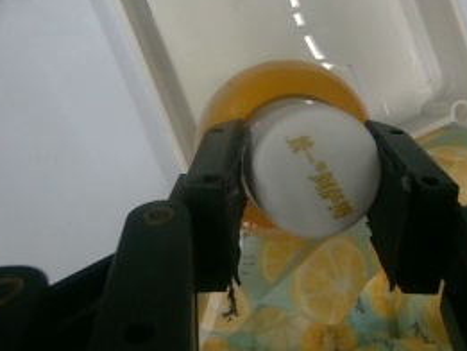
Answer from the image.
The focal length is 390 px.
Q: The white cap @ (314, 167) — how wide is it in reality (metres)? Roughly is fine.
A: approximately 0.03 m
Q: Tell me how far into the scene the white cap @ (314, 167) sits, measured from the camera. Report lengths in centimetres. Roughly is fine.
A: approximately 9 cm
